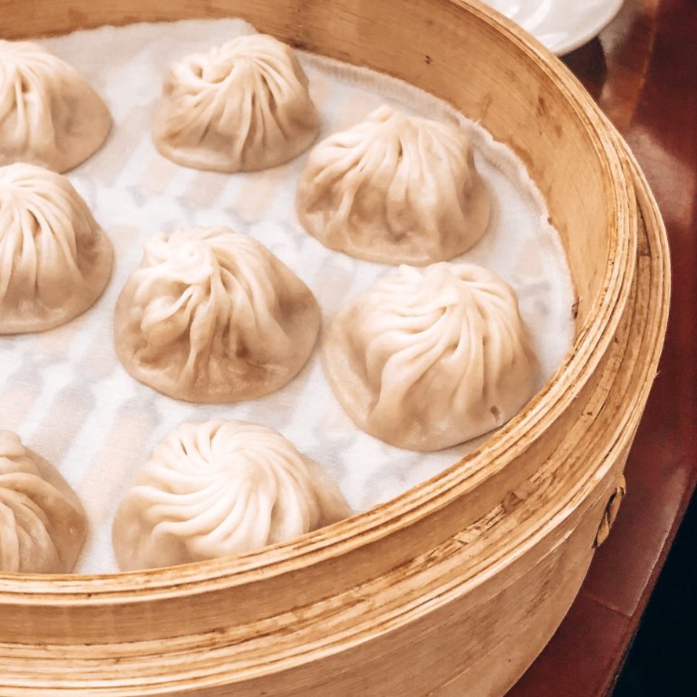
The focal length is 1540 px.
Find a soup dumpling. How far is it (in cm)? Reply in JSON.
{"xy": [221, 497], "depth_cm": 37.5}
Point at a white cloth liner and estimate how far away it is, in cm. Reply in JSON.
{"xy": [84, 358], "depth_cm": 42.8}
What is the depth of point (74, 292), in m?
0.438
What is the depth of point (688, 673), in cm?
52.2
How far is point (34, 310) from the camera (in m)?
0.435
